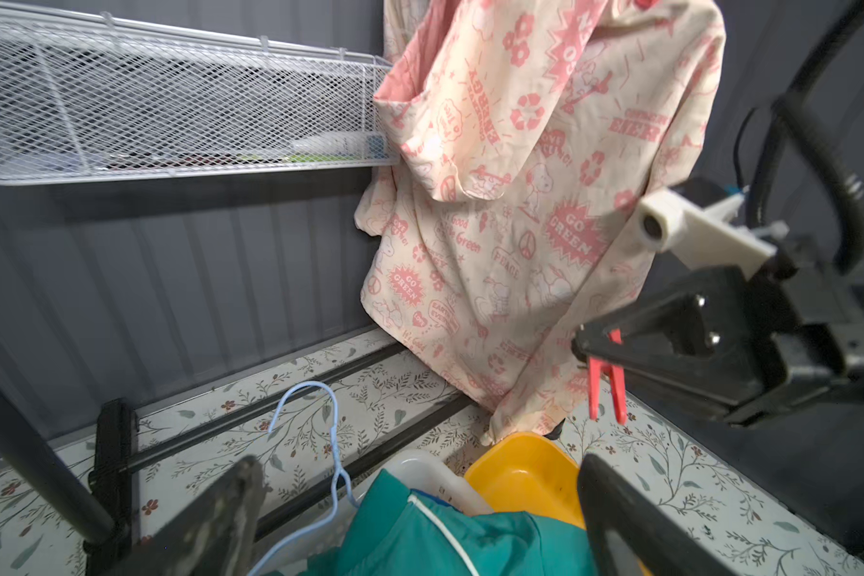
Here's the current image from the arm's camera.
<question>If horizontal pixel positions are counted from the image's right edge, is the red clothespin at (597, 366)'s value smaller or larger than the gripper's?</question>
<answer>smaller</answer>
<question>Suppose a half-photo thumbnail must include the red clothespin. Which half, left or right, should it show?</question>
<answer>right</answer>
